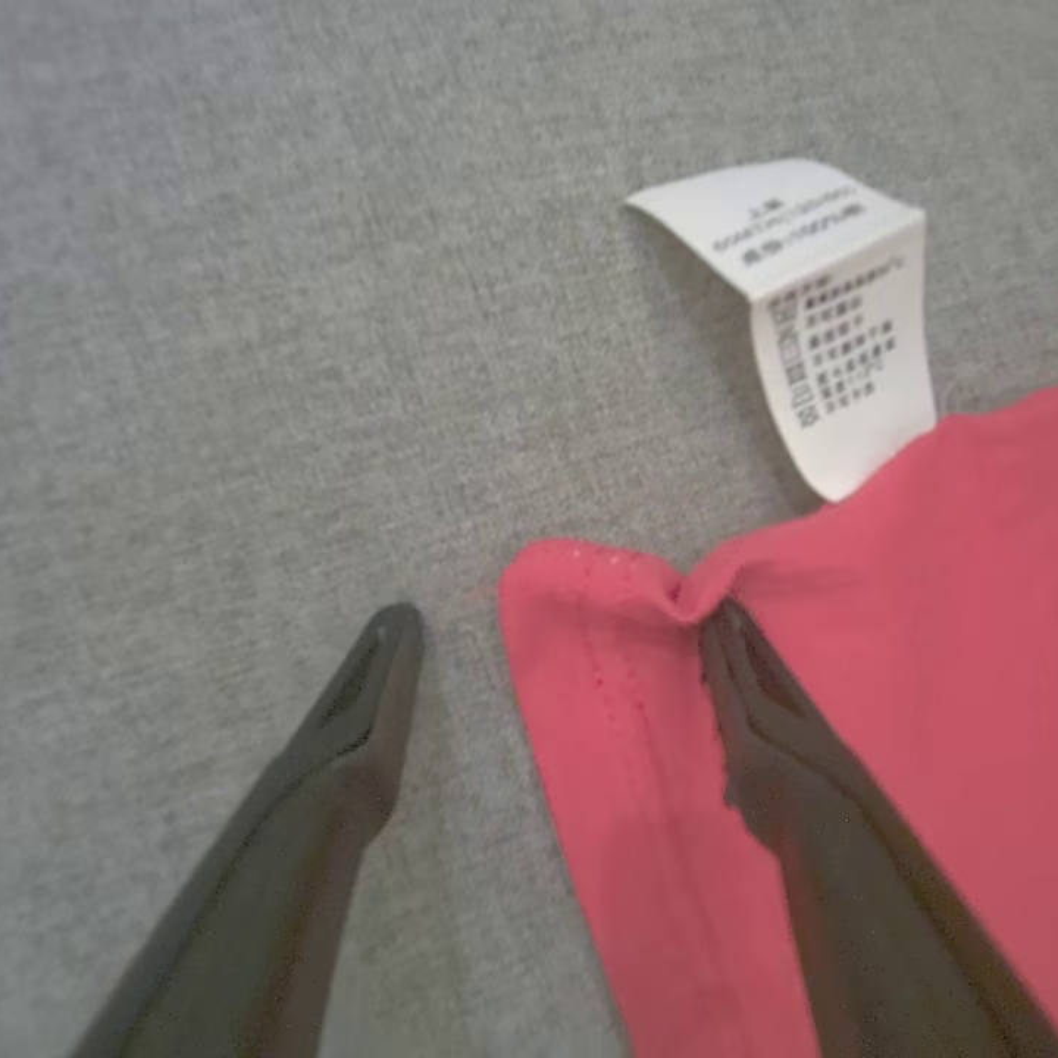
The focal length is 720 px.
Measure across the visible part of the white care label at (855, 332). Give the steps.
Real size ≈ 4.9 cm
Edges: (750, 166), (919, 433)
Apparent size = √((919 − 750)² + (433 − 166)²) = 316 px
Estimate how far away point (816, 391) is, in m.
0.103
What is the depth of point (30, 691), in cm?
9.1
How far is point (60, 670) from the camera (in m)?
0.092
